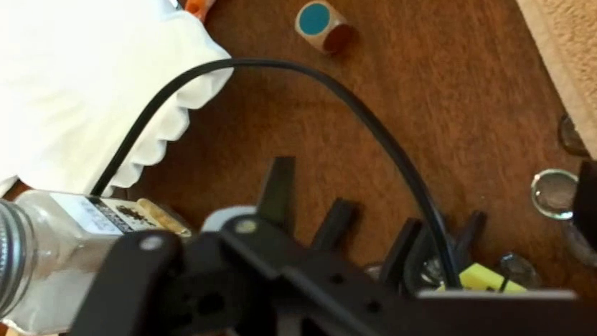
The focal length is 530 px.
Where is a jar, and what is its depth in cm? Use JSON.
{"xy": [9, 255], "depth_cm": 17.0}
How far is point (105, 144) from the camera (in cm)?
28.2
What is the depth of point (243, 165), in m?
0.266
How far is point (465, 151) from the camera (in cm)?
22.2
